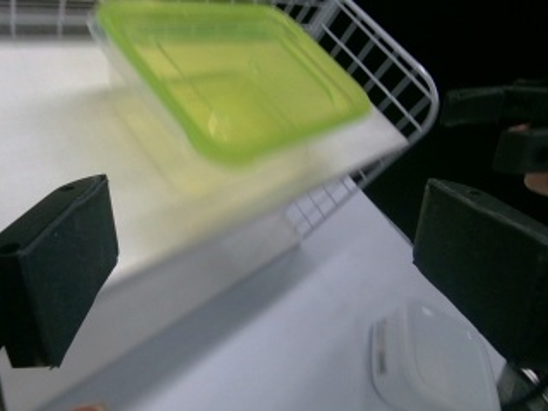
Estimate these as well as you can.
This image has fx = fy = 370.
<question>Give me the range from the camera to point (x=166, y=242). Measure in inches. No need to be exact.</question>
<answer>7 in</answer>
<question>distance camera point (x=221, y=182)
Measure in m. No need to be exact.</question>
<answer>0.21 m</answer>
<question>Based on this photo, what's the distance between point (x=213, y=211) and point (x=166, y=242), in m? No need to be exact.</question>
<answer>0.03 m</answer>
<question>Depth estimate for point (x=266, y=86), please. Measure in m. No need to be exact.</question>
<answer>0.22 m</answer>
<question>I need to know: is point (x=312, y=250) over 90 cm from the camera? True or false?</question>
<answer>False</answer>
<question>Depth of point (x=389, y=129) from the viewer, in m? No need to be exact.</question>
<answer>0.37 m</answer>
